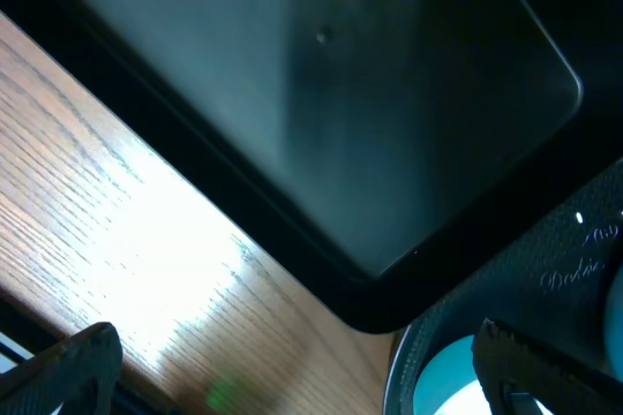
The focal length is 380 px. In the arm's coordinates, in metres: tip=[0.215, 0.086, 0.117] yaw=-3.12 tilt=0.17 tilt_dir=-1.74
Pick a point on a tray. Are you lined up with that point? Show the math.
Tray: at (330, 128)
Going straight down, the gripper lands at: (289, 203)
Gap right in the image ≈ 0.023 m
Gap up in the image ≈ 0.044 m
Image right, in the arm's axes = (cos(yaw), sin(yaw)) = (cos(-3.12), sin(-3.12)) = (-1.000, -0.022)
Image up, in the arm's axes = (-sin(yaw), cos(yaw)) = (0.022, -1.000)
Move = gap right × image right + gap up × image up = 0.023 × (-1.000, -0.022) + 0.044 × (0.022, -1.000) = (-0.022, -0.045) m
Goal = tip + move = (0.215, 0.086) + (-0.022, -0.045) = (0.193, 0.041) m
Length of the move = √((-0.022)² + (-0.045)²) = 0.050 m
Lined up (within 0.02 m)? 0.050 ≥ 0.02, so no
